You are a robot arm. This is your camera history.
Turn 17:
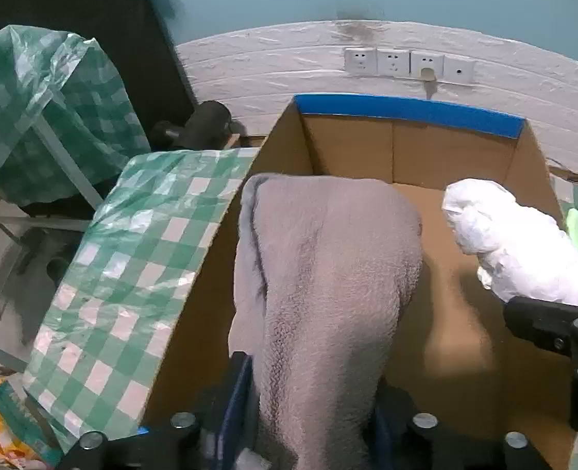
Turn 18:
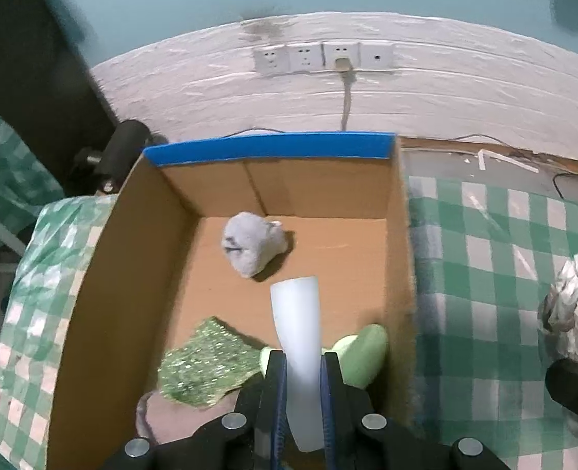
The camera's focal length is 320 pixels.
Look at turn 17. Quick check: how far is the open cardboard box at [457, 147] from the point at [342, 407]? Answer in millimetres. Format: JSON {"estimate_mm": 275}
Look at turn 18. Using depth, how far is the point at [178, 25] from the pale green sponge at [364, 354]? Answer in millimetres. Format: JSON {"estimate_mm": 820}
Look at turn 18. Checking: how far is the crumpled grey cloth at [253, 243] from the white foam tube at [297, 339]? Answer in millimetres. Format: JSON {"estimate_mm": 153}
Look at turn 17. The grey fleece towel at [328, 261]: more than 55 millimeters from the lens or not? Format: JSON {"estimate": true}
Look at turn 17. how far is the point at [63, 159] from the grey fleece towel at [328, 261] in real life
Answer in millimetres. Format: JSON {"estimate_mm": 532}
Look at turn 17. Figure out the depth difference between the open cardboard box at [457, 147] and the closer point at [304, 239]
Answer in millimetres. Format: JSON {"estimate_mm": 128}
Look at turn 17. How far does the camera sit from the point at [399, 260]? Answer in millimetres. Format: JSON {"estimate_mm": 127}
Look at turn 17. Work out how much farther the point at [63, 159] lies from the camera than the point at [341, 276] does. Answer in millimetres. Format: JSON {"estimate_mm": 315}
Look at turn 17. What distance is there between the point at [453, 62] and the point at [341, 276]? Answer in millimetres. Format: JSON {"estimate_mm": 804}
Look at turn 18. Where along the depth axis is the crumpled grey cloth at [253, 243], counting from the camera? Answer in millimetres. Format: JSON {"estimate_mm": 263}
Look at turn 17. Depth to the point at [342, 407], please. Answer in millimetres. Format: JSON {"estimate_mm": 87}
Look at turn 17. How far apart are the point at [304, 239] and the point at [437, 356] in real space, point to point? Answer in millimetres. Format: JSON {"estimate_mm": 170}
